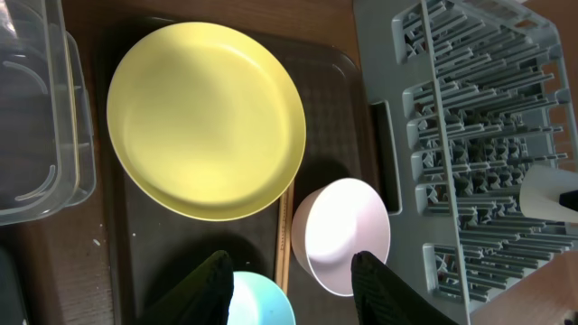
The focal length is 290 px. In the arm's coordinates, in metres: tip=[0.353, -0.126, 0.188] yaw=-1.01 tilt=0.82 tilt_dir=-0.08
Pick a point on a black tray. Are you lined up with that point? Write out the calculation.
Black tray: pixel (163, 242)
Spot straight below the gripper: (169, 232)
Gap right in the image ≈ -0.003 m
Gap up in the image ≈ -0.009 m
Image right, in the arm's axes = (cos(yaw), sin(yaw)) = (cos(-1.01), sin(-1.01)) = (0.532, -0.847)
Image up, in the arm's axes = (-sin(yaw), cos(yaw)) = (0.847, 0.532)
Move = gap right × image right + gap up × image up = -0.003 × (0.532, -0.847) + (-0.009) × (0.847, 0.532) = (-0.009, -0.002) m
Target = tip + move = (0.353, -0.126) + (-0.009, -0.002) = (0.344, -0.128) m
Distance to move = √((-0.009)² + (-0.002)²) = 0.009 m
Lined up (within 0.02 m)? 0.009 < 0.02, so yes
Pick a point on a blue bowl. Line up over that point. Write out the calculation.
Blue bowl: pixel (259, 307)
Spot straight below the gripper: (169, 232)
Gap right in the image ≈ 0.084 m
Gap up in the image ≈ -0.072 m
Image right, in the arm's axes = (cos(yaw), sin(yaw)) = (cos(-1.01), sin(-1.01)) = (0.532, -0.847)
Image up, in the arm's axes = (-sin(yaw), cos(yaw)) = (0.847, 0.532)
Move = gap right × image right + gap up × image up = 0.084 × (0.532, -0.847) + (-0.072) × (0.847, 0.532) = (-0.016, -0.109) m
Target = tip + move = (0.353, -0.126) + (-0.016, -0.109) = (0.337, -0.235) m
Distance to move = √((-0.016)² + (-0.109)²) = 0.110 m
Lined up already (within 0.02 m)? 0.110 ≥ 0.02, so no
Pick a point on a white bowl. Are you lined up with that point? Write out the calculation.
White bowl: pixel (340, 228)
Spot straight below the gripper: (169, 232)
Gap right in the image ≈ 0.191 m
Gap up in the image ≈ 0.000 m
Image right, in the arm's axes = (cos(yaw), sin(yaw)) = (cos(-1.01), sin(-1.01)) = (0.532, -0.847)
Image up, in the arm's axes = (-sin(yaw), cos(yaw)) = (0.847, 0.532)
Move = gap right × image right + gap up × image up = 0.191 × (0.532, -0.847) + 0.000 × (0.847, 0.532) = (0.102, -0.162) m
Target = tip + move = (0.353, -0.126) + (0.102, -0.162) = (0.455, -0.288) m
Distance to move = √(0.102² + (-0.162)²) = 0.191 m
Lined up (within 0.02 m)? 0.191 ≥ 0.02, so no
